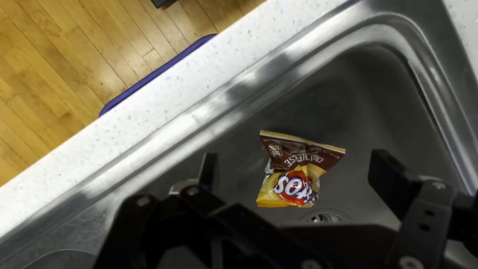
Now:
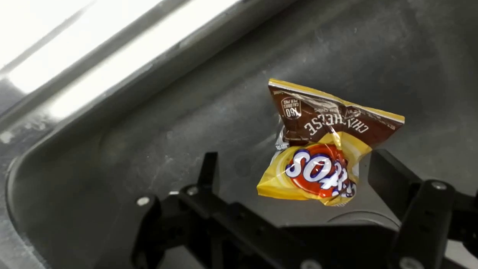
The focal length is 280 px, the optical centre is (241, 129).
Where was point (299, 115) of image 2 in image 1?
[281, 154]
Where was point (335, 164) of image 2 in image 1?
[304, 183]
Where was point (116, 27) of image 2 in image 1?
[189, 131]
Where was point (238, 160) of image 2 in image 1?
[239, 181]
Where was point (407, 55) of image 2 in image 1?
[345, 109]
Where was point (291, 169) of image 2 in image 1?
[277, 188]
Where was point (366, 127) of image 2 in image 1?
[322, 159]
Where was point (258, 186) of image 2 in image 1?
[257, 200]
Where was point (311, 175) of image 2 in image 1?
[290, 191]
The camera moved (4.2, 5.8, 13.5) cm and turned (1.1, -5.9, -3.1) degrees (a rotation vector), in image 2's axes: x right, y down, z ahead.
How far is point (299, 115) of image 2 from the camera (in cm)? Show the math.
Match in image 1: (281, 154)
Lens distortion: small
With the camera's turn undone = (281, 154) rotated by (-1.1, 5.9, 3.1) degrees = (309, 163)
Disparity in y = 163 - 115 = 48 px
Pixels from centre = 163 - 129 = 34 px
Depth = (focal length · move down - pixels from centre · move ahead) / disparity = (280 · 5.8 - 34 · 13.5) / 48 = (1624 - 459) / 48 = 1165 / 48 = 24.3 cm
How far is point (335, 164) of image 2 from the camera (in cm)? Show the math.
Match in image 1: (304, 183)
Lens distortion: small
With the camera's turn undone = (304, 183) rotated by (-1.1, 5.9, 3.1) degrees = (332, 194)
Disparity in y = 194 - 164 = 30 px
Pixels from centre = 194 - 129 = 65 px
Depth = (focal length · move down - pixels from centre · move ahead) / disparity = (280 · 5.8 - 65 · 13.5) / 30 = (1624 - 877.5) / 30 = 746.5 / 30 = 24.9 cm
